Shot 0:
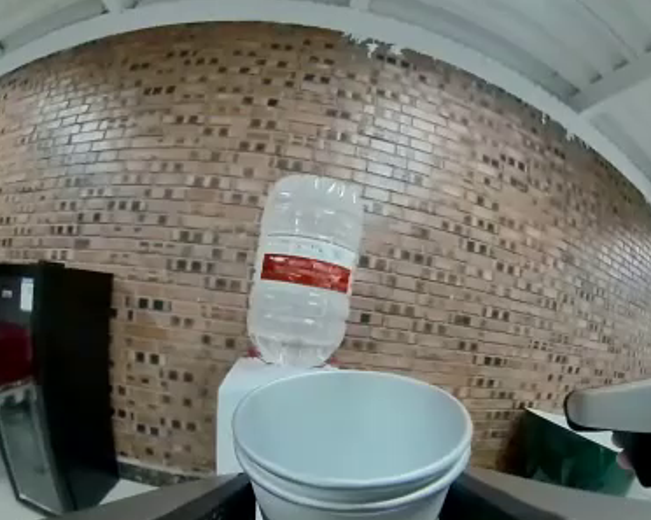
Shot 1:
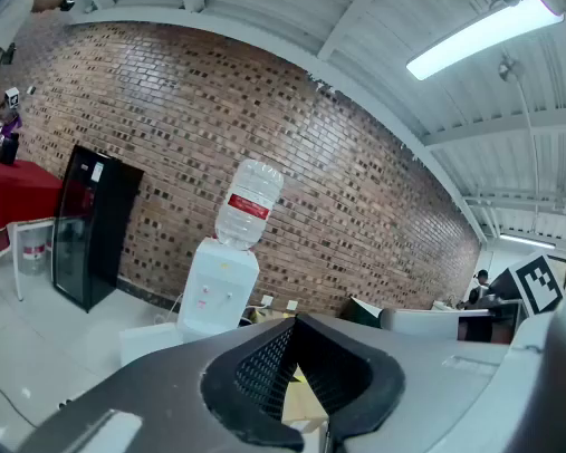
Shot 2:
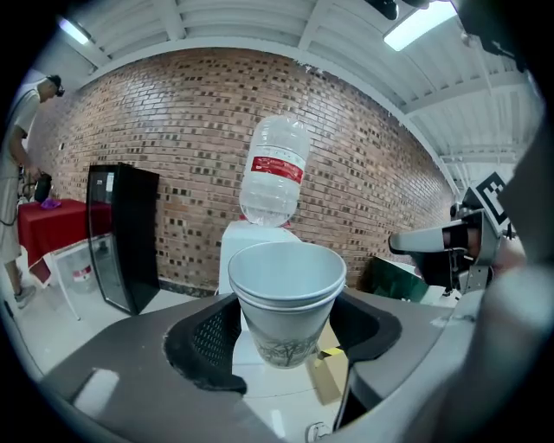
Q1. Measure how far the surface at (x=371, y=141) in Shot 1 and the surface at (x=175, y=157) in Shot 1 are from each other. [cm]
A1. 170.3 cm

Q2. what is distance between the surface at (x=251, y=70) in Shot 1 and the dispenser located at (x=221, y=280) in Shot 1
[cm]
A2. 155.4 cm

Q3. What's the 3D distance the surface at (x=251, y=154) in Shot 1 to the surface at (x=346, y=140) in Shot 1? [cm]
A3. 84.9 cm

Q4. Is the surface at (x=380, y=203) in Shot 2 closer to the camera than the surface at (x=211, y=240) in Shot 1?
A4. no

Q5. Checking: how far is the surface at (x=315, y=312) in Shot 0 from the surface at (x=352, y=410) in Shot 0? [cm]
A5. 44.4 cm

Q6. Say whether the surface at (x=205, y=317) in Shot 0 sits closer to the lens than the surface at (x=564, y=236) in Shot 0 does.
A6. yes

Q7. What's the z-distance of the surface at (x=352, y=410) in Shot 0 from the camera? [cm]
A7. 9.8 cm

